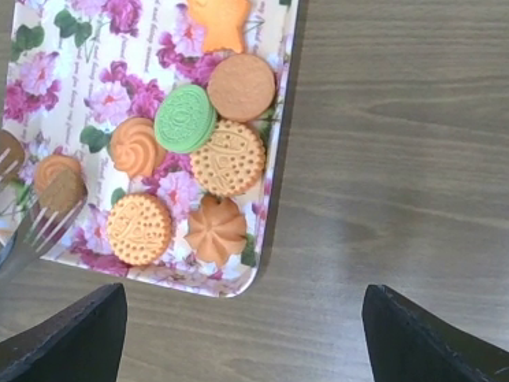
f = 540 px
The flower-printed rectangular tray located at (92, 33) has a depth from the camera of 37.5 cm.
The small round cookie located at (186, 118) measures 4.1 cm across.
Relative to the camera, the small round cookie located at (186, 118) sits at a depth of 33.2 cm.
